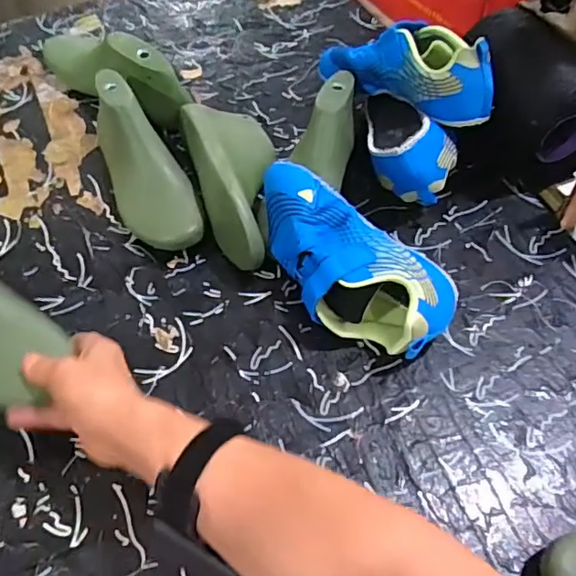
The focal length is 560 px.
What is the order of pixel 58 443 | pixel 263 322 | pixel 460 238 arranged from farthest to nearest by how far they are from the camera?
pixel 460 238 → pixel 263 322 → pixel 58 443

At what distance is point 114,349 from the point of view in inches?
17.02

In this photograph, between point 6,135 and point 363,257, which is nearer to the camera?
point 363,257

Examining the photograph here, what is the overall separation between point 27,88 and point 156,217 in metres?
0.317

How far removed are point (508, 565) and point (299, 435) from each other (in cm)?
18.5

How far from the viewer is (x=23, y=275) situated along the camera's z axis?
0.569 metres

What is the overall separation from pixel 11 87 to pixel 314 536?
2.327 feet

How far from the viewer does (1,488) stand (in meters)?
0.453

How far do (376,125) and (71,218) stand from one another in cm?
34.9

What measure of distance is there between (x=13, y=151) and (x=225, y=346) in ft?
1.237

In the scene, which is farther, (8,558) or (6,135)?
(6,135)

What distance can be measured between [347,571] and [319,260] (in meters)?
0.277

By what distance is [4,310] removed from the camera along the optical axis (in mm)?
478

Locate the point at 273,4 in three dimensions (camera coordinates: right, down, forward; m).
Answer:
(-0.021, -0.428, 0.839)

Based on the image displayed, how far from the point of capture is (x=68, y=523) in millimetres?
438

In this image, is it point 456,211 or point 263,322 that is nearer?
point 263,322

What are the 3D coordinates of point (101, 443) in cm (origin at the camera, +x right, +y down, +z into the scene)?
(-12.7, 10.6, 38.0)

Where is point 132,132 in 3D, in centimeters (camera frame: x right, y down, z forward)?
(-16.3, -16.3, 58.2)

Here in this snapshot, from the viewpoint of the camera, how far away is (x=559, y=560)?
0.397m

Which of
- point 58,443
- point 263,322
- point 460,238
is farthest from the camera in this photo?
point 460,238

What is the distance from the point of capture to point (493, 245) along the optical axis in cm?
59.1

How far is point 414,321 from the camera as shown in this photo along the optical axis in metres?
0.464

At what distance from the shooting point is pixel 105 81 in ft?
2.021
